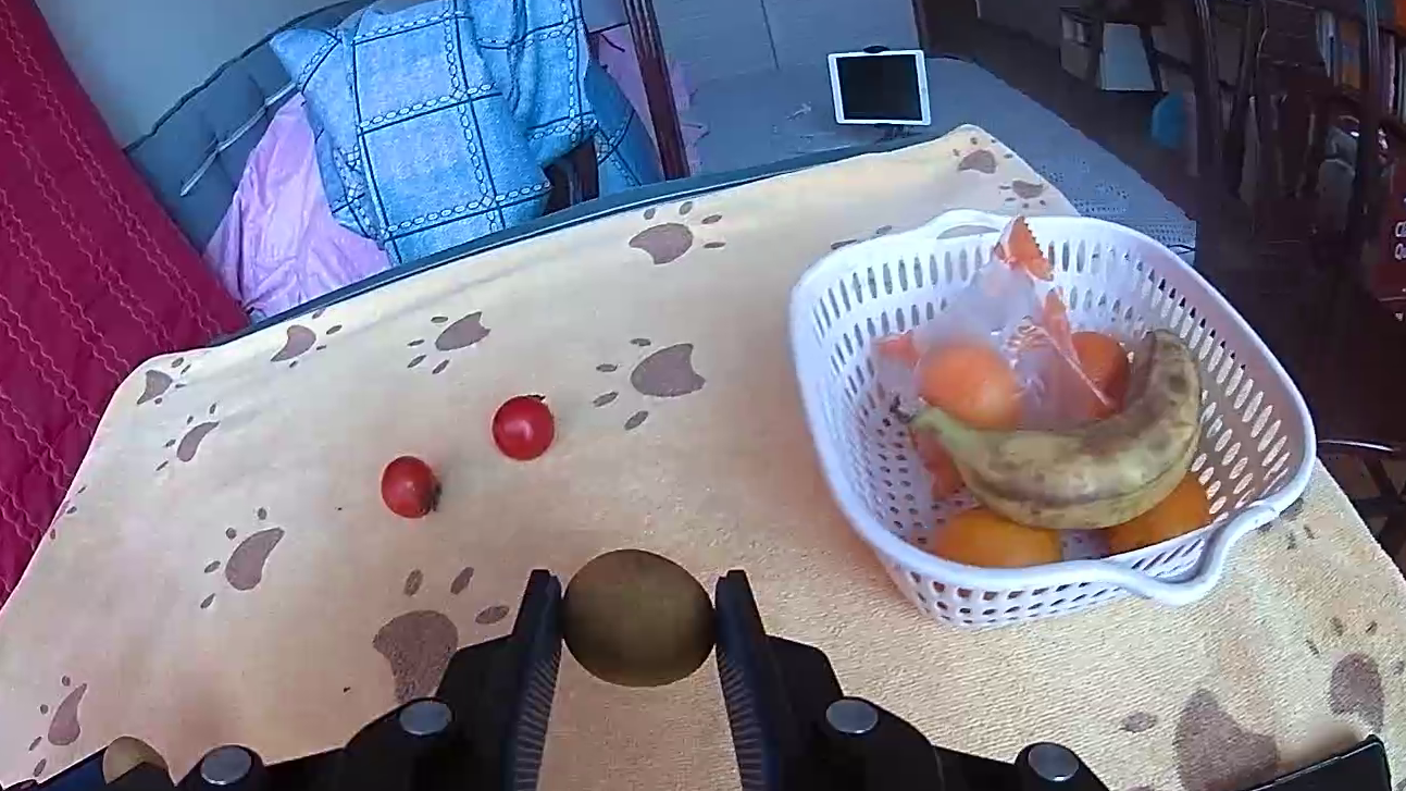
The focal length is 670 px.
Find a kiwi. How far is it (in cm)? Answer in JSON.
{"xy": [636, 617], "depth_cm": 11.5}
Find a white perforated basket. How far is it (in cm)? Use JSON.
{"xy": [1125, 283], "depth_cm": 21.7}
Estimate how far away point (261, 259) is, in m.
1.236
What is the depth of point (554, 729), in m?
0.211
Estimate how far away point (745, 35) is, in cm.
316.5
